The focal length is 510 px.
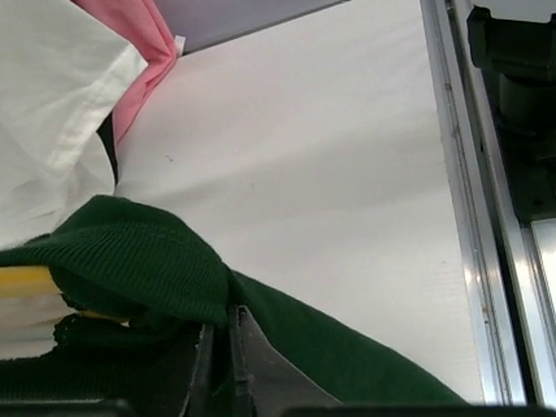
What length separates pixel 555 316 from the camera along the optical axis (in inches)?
14.52

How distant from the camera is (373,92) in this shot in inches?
21.33

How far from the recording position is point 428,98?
1.688 feet

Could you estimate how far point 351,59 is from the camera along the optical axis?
22.86 inches

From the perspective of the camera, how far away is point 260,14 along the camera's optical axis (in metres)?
0.730

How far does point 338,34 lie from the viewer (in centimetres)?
60.9

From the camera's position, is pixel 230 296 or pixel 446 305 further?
pixel 446 305

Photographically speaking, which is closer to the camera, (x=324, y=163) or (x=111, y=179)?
(x=324, y=163)

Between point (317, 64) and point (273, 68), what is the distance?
55 millimetres

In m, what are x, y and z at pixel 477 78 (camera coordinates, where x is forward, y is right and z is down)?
(0.502, 0.185, -0.120)

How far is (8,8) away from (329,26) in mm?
385

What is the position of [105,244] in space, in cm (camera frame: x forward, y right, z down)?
(12.4, -4.3, 0.9)

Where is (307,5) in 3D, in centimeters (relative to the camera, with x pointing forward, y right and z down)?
(71.9, 3.8, -27.5)

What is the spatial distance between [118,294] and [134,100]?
58.6 centimetres

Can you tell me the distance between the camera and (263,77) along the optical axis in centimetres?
61.6

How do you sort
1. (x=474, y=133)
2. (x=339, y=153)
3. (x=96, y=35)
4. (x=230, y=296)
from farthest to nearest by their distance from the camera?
(x=339, y=153) > (x=474, y=133) > (x=96, y=35) > (x=230, y=296)

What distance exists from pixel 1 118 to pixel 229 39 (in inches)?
15.96

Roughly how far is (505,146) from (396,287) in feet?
0.489

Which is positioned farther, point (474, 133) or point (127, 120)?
point (127, 120)

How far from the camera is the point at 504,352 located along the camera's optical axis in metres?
0.366

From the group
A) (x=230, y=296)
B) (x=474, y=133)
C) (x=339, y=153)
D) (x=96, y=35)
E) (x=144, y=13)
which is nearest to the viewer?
(x=230, y=296)

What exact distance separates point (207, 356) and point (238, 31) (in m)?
0.692

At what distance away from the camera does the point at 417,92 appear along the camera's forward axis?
521mm
